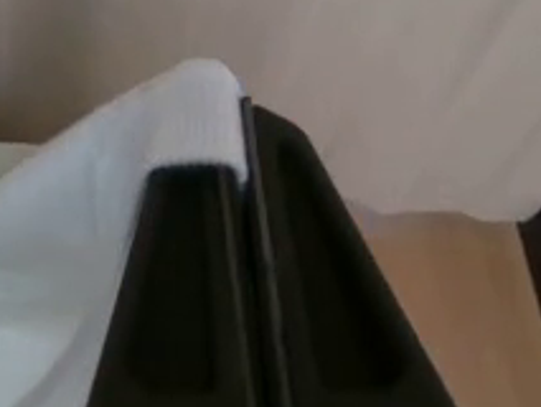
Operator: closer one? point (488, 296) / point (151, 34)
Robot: point (151, 34)
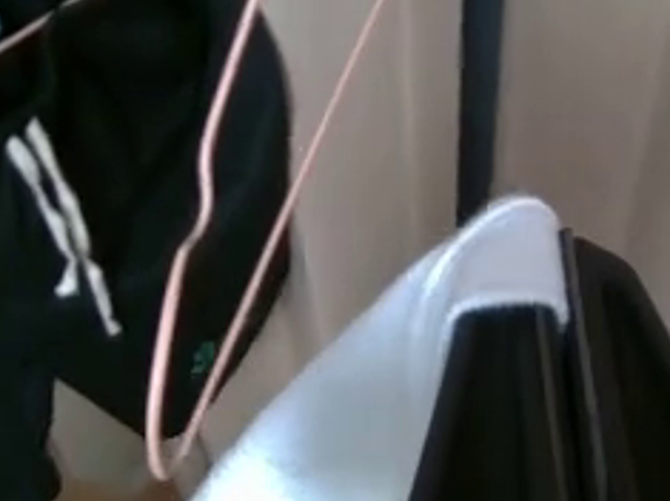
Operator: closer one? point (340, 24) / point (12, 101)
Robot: point (12, 101)
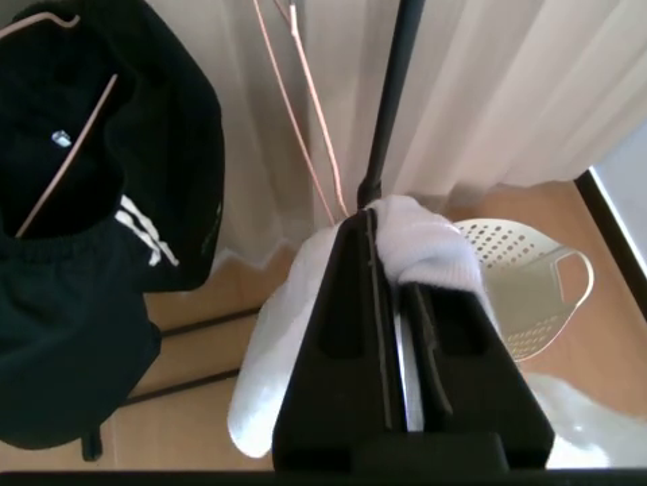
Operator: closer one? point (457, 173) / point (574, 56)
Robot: point (574, 56)
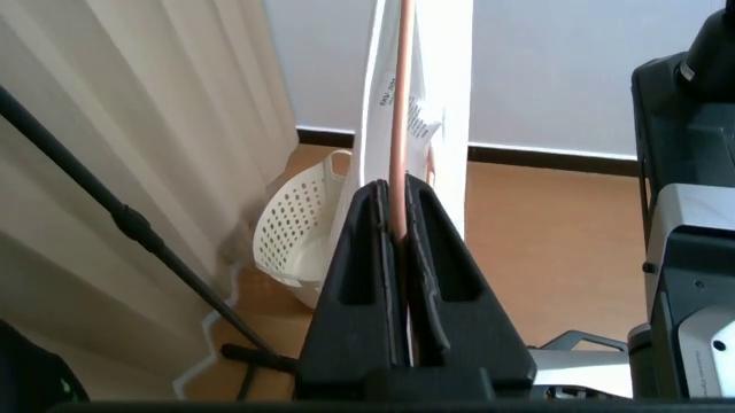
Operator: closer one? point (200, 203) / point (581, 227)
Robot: point (200, 203)
